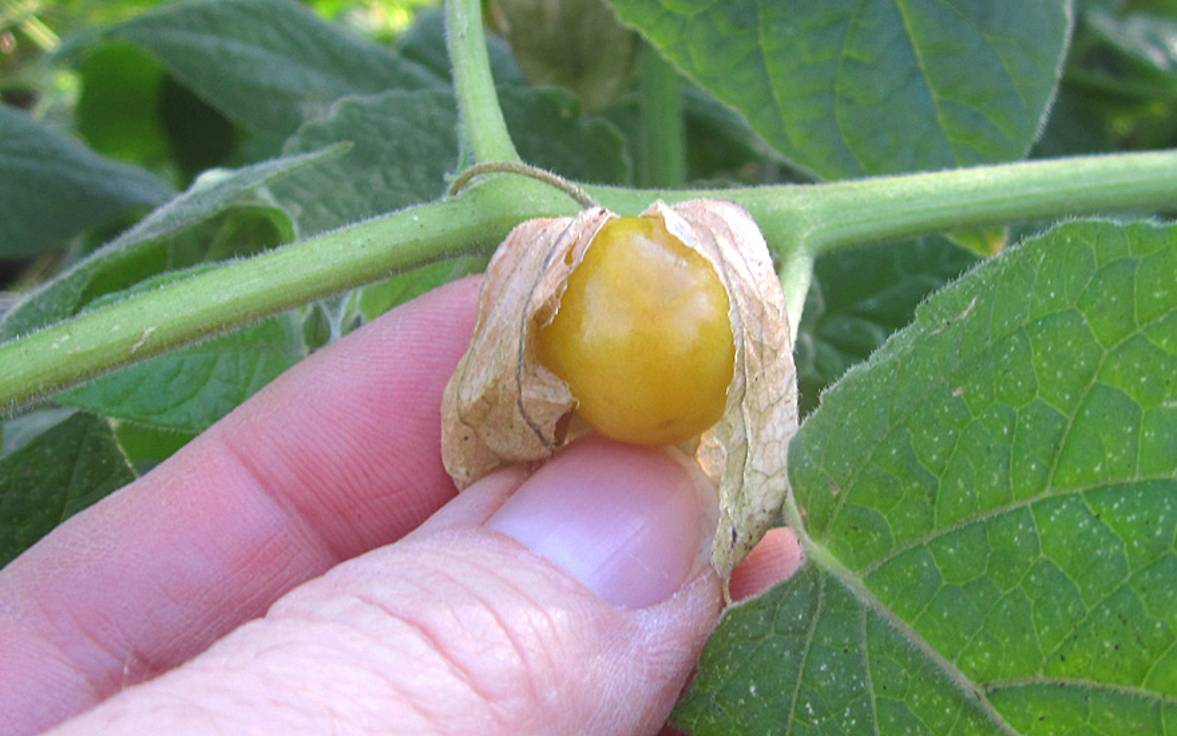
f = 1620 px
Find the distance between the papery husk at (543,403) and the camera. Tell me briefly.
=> Somewhere near 13.9 cm.
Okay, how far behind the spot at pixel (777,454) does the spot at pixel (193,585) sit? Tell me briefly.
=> Approximately 3.5 cm.
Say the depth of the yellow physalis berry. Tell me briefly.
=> Maybe 13.2 cm.
